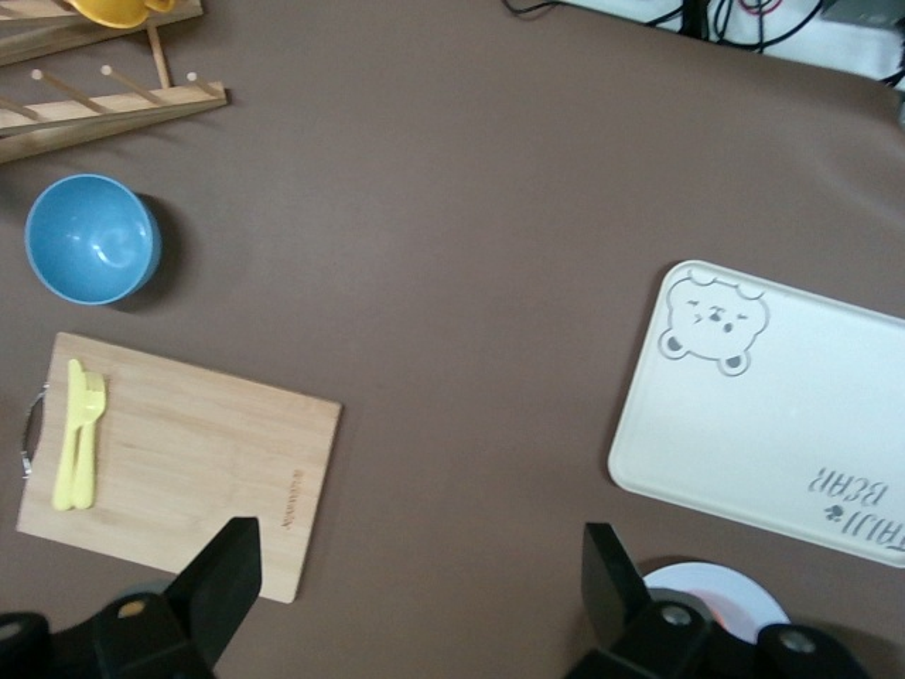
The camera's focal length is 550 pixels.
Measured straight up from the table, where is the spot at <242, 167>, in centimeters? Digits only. 0.0
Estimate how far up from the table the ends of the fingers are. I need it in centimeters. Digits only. 45.8
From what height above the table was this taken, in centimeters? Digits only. 61.8
